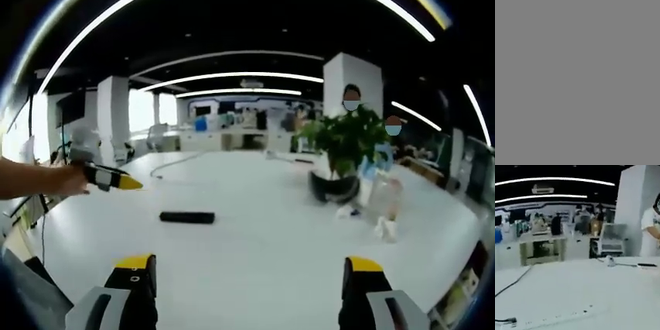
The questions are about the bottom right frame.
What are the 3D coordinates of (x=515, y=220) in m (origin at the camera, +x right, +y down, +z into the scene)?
(-2.133, -1.015, 4.910)

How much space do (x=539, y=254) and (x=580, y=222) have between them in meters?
1.964

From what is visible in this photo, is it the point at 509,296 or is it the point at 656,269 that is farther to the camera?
the point at 656,269

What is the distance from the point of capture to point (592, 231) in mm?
3162

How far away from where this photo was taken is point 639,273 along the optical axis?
71.1 cm

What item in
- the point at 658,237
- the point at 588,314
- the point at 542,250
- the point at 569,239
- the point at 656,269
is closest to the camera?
the point at 588,314

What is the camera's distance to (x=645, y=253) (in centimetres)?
147.7

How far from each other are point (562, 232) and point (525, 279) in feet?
8.940

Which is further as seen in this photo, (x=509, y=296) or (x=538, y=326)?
(x=509, y=296)

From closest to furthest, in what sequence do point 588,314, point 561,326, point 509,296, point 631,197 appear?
point 561,326 → point 588,314 → point 509,296 → point 631,197

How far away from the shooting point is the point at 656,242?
1405mm

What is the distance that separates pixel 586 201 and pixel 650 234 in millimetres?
4279

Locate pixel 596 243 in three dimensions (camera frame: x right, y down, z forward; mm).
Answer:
(348, -69, 2813)

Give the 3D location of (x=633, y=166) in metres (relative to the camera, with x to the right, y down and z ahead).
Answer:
(1.035, -1.958, 3.104)

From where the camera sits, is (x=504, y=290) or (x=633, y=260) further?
(x=633, y=260)

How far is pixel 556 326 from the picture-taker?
1.126 ft

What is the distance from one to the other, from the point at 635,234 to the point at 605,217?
2.495 m

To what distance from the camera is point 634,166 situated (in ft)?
9.980

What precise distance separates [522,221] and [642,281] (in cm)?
489.0

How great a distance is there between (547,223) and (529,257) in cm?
138.1

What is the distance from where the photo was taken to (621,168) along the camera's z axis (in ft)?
12.056

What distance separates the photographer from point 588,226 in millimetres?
3352

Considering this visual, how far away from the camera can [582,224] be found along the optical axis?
338.4 cm
